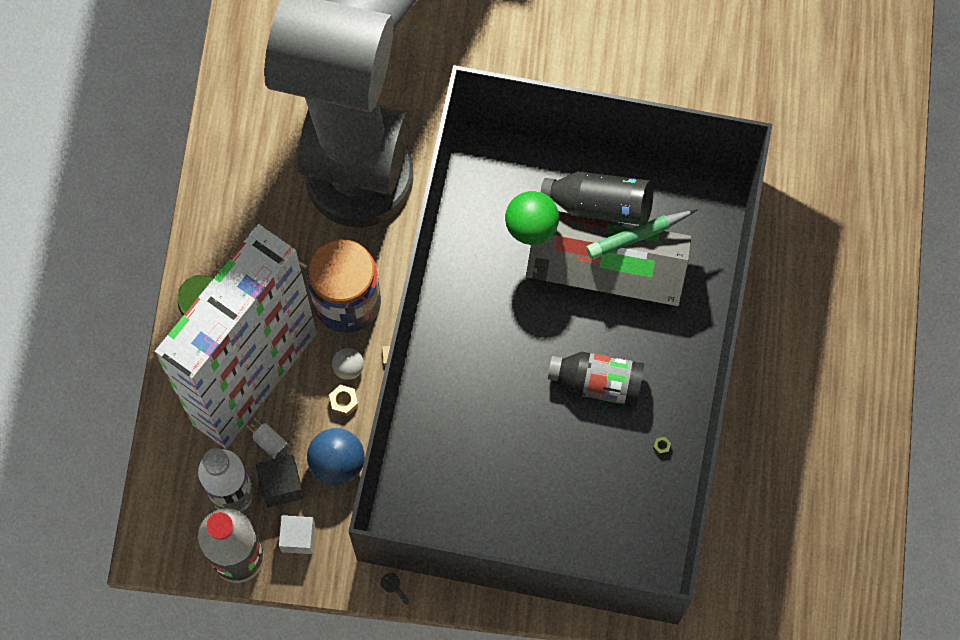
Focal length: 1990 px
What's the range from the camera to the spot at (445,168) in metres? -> The camera is 2.57 meters from the spot at (445,168).
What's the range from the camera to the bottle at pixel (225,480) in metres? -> The camera is 2.34 meters from the bottle at pixel (225,480).
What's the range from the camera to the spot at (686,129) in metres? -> The camera is 2.50 meters from the spot at (686,129).
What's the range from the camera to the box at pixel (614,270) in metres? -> The camera is 2.49 meters from the box at pixel (614,270).
